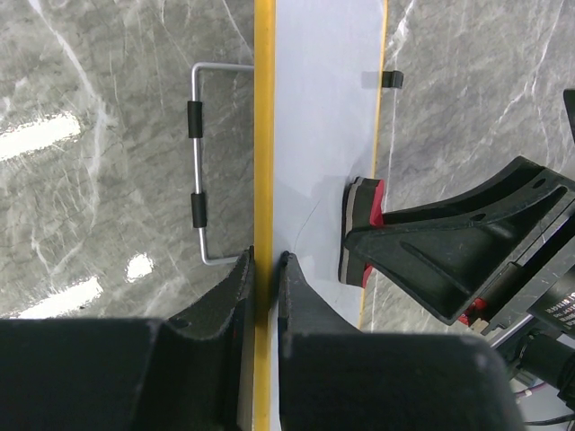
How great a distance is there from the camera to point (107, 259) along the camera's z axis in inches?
9.97

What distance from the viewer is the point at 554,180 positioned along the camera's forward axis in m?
0.175

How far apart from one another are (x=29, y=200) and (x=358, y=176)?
0.220 meters

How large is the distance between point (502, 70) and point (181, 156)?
0.364m

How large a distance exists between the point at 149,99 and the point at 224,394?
229 mm

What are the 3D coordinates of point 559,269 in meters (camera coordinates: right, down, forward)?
(0.141, 0.027, 0.179)

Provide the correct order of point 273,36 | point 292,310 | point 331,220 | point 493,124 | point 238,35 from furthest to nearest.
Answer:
point 493,124, point 238,35, point 331,220, point 273,36, point 292,310

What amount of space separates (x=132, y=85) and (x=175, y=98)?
2.9cm

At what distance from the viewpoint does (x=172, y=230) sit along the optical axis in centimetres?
26.9

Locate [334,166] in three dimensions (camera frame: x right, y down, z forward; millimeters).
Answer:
(28, -29, 202)

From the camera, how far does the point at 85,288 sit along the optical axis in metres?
0.251

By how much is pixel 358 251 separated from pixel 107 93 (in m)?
0.195

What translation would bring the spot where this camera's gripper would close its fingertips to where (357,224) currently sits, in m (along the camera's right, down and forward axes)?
(0.052, -0.013, 0.079)

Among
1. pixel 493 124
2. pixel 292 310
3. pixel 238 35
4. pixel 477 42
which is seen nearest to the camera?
pixel 292 310

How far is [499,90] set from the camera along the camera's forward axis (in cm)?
39.3

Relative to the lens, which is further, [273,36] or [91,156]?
[91,156]

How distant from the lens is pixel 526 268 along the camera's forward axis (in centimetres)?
18.5

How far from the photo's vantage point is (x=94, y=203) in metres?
0.242

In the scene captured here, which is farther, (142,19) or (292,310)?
(142,19)

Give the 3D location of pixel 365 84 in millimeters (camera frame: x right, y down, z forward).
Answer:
(57, -96, 253)

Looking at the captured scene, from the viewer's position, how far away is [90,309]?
25.6cm

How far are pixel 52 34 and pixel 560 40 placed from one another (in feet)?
1.727

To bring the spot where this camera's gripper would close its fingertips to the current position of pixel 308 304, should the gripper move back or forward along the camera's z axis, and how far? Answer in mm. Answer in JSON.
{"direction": "back", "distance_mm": 60}

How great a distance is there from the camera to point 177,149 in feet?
0.844

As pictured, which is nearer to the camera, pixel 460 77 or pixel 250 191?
pixel 250 191

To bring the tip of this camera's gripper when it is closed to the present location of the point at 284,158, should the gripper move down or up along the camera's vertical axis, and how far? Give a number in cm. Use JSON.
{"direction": "up", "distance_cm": 4.1}

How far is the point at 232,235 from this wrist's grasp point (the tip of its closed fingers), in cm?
14.7
